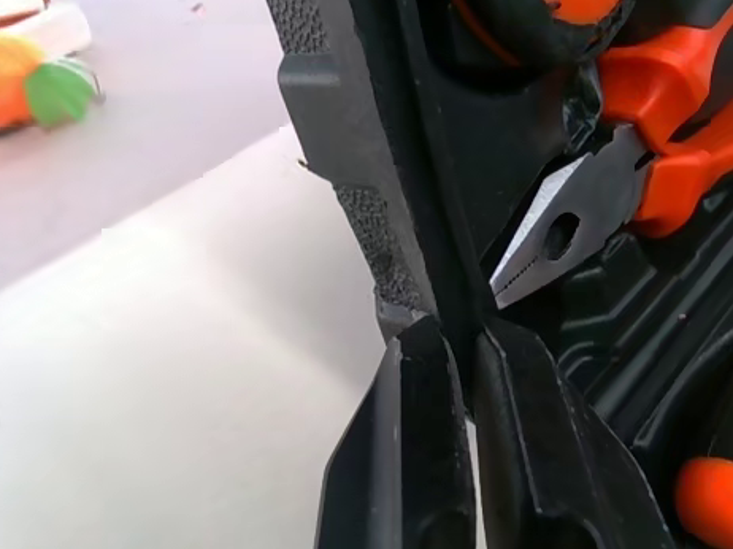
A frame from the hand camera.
Question: Of the spot at pixel (532, 370) and the spot at pixel (594, 278), which lies nearer to the camera?
Answer: The spot at pixel (532, 370) is closest.

Question: please estimate depth for the spot at pixel (72, 287)
Report lengths in mm.
Answer: The camera is 233 mm from the spot at pixel (72, 287).

Question: Check the photo: how much farther is the spot at pixel (84, 362) than the spot at pixel (641, 78) (mm)?
Answer: Looks like 81 mm.

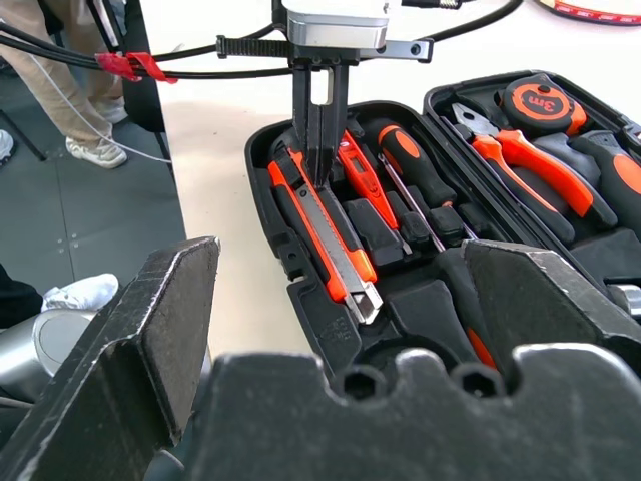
Question: Of the spot at pixel (46, 361) and the spot at pixel (499, 124), which lies nearer to the camera?
Answer: The spot at pixel (499, 124) is closest.

Question: please estimate depth for the spot at pixel (283, 341)
Report lengths in mm.
Answer: The camera is 213 mm from the spot at pixel (283, 341).

Question: Check the photo: how much farther is the spot at pixel (46, 348) than the spot at pixel (429, 231) (mm)?
Answer: Looks like 117 mm.

